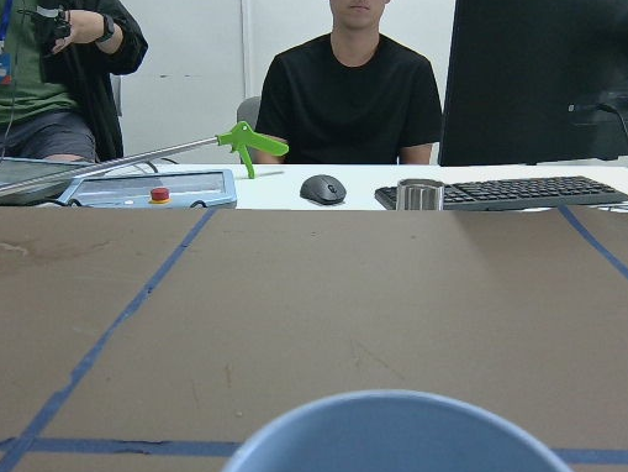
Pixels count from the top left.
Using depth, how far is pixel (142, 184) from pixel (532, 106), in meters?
About 0.701m, straight-line.
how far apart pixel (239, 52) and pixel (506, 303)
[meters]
The distance is about 2.255m.
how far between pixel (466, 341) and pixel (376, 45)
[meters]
1.262m
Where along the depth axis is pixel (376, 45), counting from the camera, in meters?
Depth: 1.500m.
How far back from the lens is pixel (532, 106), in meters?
Around 0.712m.
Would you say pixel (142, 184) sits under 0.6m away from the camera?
No.
